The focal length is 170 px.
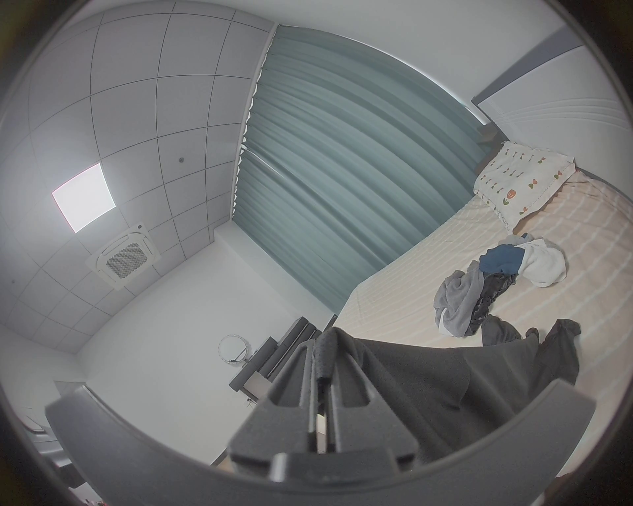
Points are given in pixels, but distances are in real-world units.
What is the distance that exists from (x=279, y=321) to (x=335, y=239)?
189.3 cm

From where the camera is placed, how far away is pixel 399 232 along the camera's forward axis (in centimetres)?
169.9

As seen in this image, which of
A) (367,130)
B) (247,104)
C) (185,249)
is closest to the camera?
(367,130)

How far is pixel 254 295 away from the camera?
3.09 m

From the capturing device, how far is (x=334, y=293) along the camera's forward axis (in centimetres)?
287.8

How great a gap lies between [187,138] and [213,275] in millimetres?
2388

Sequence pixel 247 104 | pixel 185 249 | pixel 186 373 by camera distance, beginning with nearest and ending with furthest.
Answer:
pixel 247 104 < pixel 186 373 < pixel 185 249

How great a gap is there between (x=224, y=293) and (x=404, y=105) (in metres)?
3.63

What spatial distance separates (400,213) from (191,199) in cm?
273.7

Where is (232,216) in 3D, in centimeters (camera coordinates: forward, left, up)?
(328.3, 172.2, 76.6)

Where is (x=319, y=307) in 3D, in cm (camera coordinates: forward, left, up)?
(316.9, -7.8, -102.3)

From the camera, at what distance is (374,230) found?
6.067 feet

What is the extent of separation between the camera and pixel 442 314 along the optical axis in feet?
1.75

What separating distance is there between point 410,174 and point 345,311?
1456 mm

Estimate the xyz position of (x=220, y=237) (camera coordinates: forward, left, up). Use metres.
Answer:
(3.082, 1.864, 0.319)

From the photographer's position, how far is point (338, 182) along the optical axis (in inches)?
69.24

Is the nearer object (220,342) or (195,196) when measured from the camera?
(195,196)

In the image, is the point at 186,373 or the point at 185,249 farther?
the point at 185,249

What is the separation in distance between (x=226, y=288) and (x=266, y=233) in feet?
4.23

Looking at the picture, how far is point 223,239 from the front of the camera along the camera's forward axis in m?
3.08

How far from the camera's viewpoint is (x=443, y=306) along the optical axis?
54.3 centimetres

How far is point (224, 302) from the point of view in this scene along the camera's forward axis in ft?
9.26

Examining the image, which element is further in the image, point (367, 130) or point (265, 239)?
point (265, 239)
